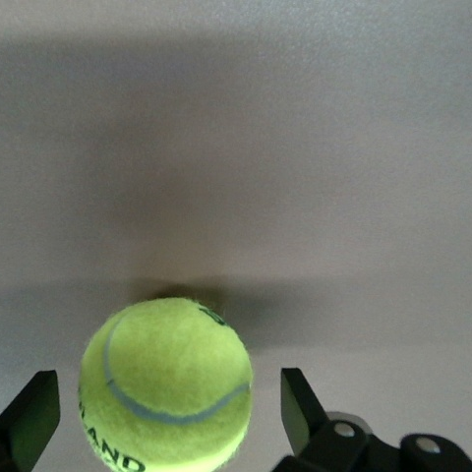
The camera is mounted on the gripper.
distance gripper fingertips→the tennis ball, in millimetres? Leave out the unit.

43

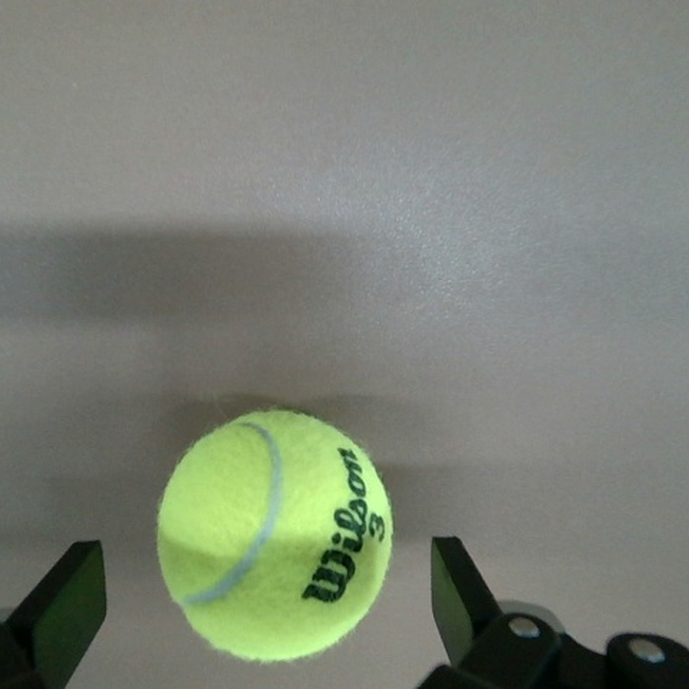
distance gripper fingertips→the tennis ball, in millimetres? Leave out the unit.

29

